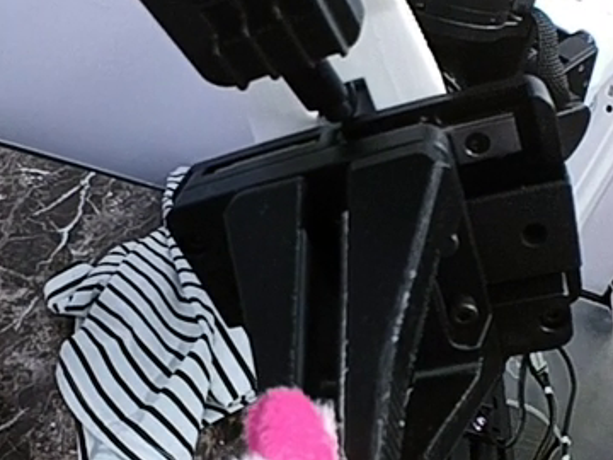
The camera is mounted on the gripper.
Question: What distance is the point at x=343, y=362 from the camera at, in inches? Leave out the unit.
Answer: 3.9

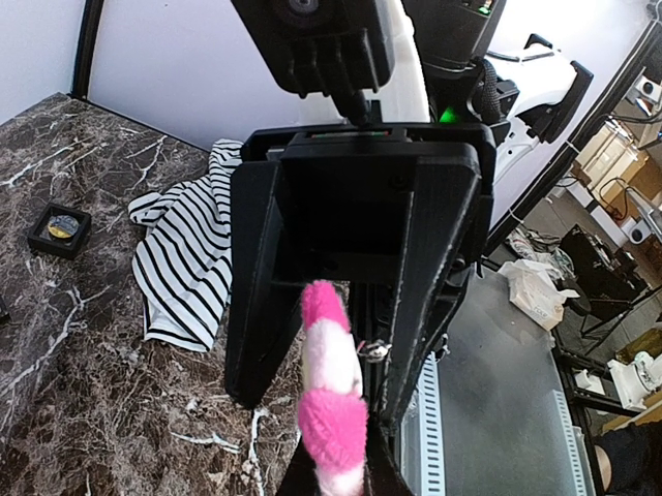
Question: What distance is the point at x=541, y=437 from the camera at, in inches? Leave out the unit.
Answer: 19.4

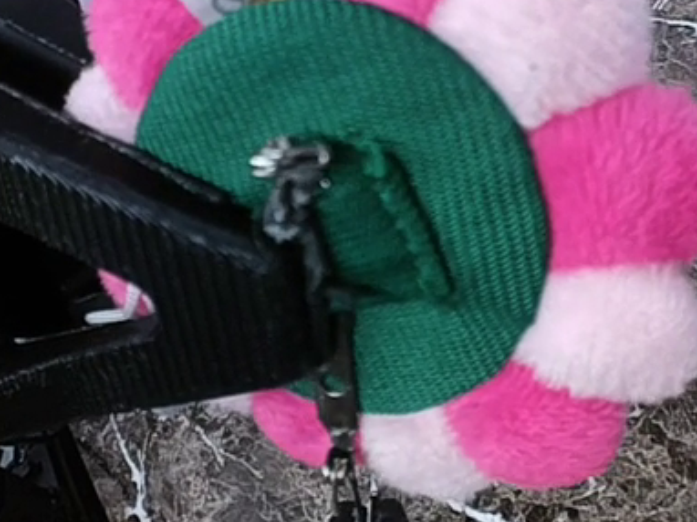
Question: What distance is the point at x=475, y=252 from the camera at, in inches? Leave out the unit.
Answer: 2.0

